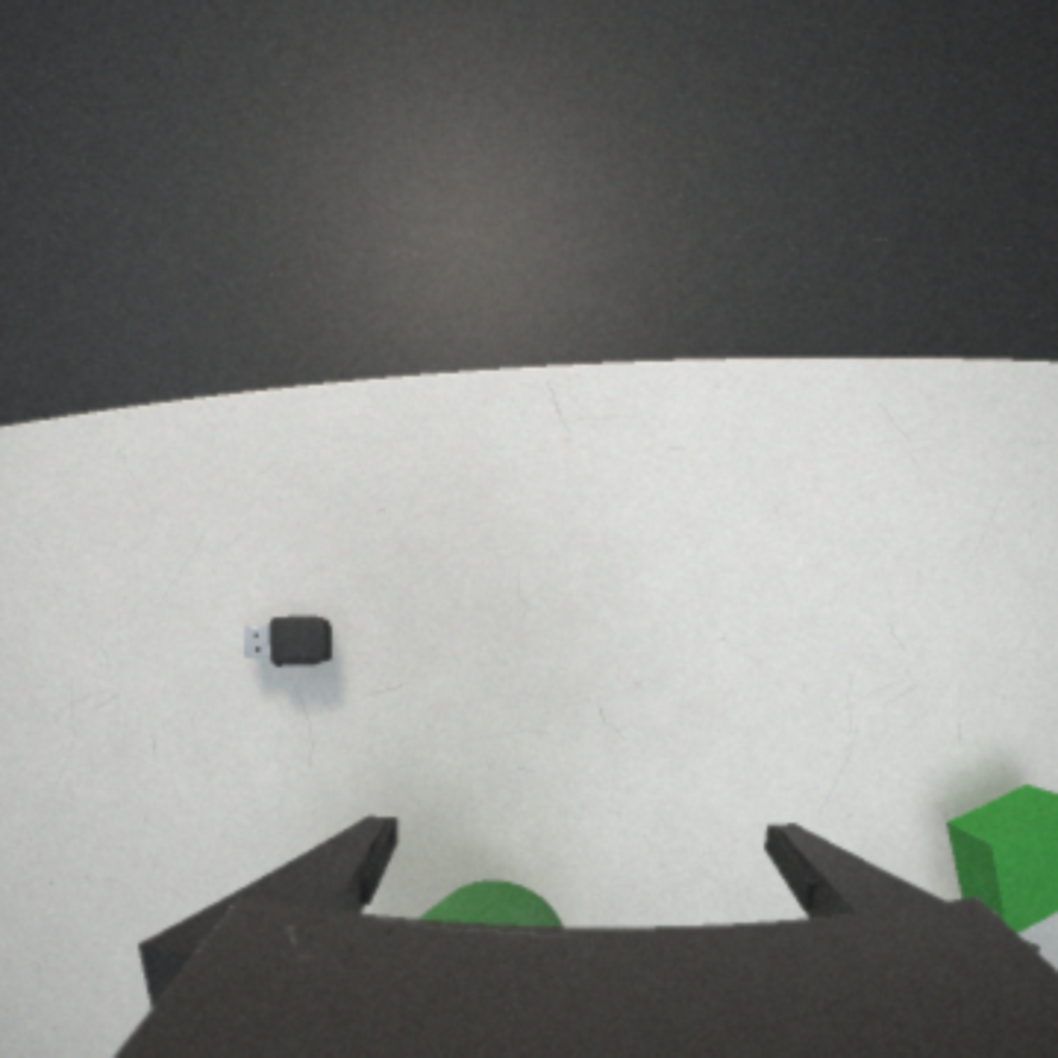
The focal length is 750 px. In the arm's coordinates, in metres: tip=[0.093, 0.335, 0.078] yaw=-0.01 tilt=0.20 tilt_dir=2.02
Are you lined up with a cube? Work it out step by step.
Cube: pixel (1024, 856)
Spot straight below the gripper: (593, 765)
Gap right in the image: about 0.147 m
Gap up in the image: about -0.030 m
Image right, in the arm's axes = (cos(yaw), sin(yaw)) = (cos(-0.01), sin(-0.01)) = (1.000, -0.010)
Image up, in the arm's axes = (-sin(yaw), cos(yaw)) = (0.010, 1.000)
Move = gap right * image right + gap up * image up = 0.147 * (1.000, -0.010) + (-0.030) * (0.010, 1.000) = (0.147, -0.031) m
Goal = tip + move = (0.093, 0.335) + (0.147, -0.031) = (0.240, 0.304) m
Distance to move = sqrt(0.147^2 + (-0.031)^2) = 0.150 m
Lined up (within 0.02 m)? 0.150 >= 0.02, so no
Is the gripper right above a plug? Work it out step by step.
Plug: pixel (289, 642)
Spot straight below the gripper: (593, 765)
Gap right in the image: about -0.109 m
Gap up in the image: about 0.039 m
Image right, in the arm's axes = (cos(yaw), sin(yaw)) = (cos(-0.01), sin(-0.01)) = (1.000, -0.010)
Image up, in the arm's axes = (-sin(yaw), cos(yaw)) = (0.010, 1.000)
Move = gap right * image right + gap up * image up = -0.109 * (1.000, -0.010) + 0.039 * (0.010, 1.000) = (-0.109, 0.040) m
Goal = tip + move = (0.093, 0.335) + (-0.109, 0.040) = (-0.016, 0.375) m
Distance to move = sqrt((-0.109)^2 + 0.040^2) = 0.116 m
Lined up (within 0.02 m)? 0.116 >= 0.02, so no
